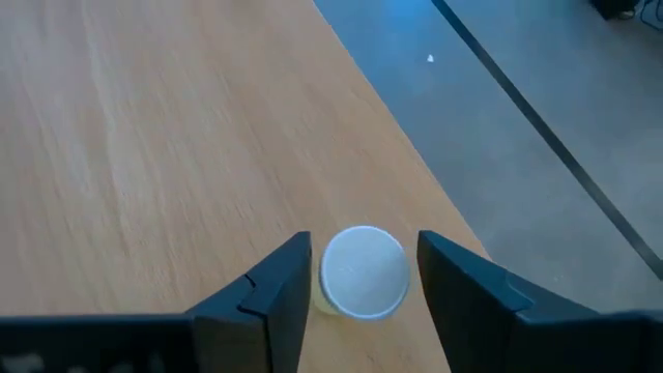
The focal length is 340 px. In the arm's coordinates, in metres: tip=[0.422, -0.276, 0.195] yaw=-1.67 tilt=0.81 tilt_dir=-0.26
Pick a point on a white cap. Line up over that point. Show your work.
White cap: pixel (365, 265)
Spot straight below the gripper: (371, 244)
Error right in the image ≈ -0.005 m
Error up in the image ≈ -0.010 m
Image right, in the arm's axes = (cos(yaw), sin(yaw)) = (cos(-1.67), sin(-1.67)) = (-0.099, -0.995)
Image up, in the arm's axes = (-sin(yaw), cos(yaw)) = (0.995, -0.099)
Move = error right × image right + error up × image up = -0.005 × (-0.099, -0.995) + (-0.010) × (0.995, -0.099) = (-0.009, 0.006) m
New position = tip + move = (0.422, -0.276) + (-0.009, 0.006) = (0.413, -0.270) m
Length of the move = √((-0.009)² + 0.006²) = 0.011 m
Lined up already (within 0.02 m)? 0.011 < 0.02, so yes
